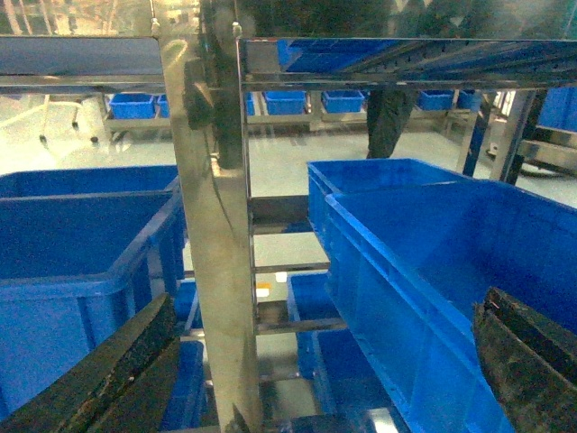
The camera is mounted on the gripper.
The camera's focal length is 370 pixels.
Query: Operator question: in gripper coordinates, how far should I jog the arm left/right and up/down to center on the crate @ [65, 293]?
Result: 0.214m to the left and 0.147m down
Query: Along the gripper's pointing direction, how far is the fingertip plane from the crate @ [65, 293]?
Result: 0.173m
